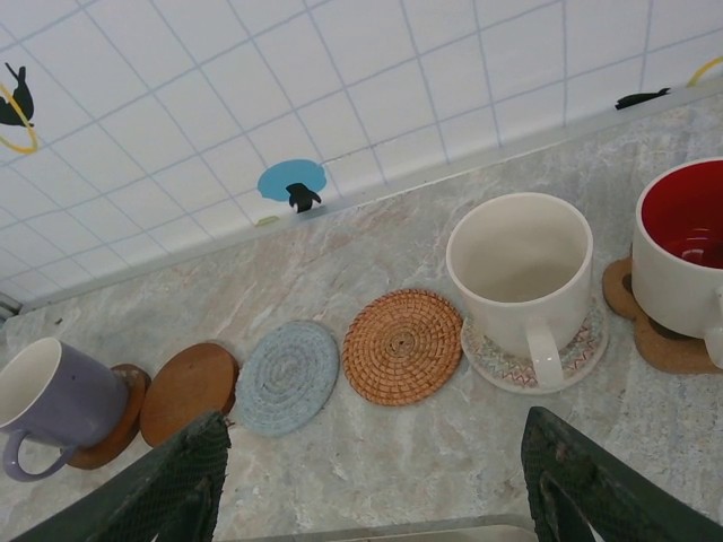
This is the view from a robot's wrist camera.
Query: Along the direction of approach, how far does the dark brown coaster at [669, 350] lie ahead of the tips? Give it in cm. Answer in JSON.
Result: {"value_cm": 17}
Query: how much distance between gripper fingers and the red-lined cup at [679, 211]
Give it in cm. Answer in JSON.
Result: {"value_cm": 29}
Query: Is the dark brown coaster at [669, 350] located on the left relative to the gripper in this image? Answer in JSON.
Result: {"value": false}
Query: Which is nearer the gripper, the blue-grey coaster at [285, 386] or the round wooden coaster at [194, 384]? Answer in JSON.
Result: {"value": "blue-grey coaster"}
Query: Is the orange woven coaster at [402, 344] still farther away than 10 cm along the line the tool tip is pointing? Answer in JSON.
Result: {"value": true}
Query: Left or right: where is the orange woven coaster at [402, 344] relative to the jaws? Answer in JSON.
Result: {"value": "right"}
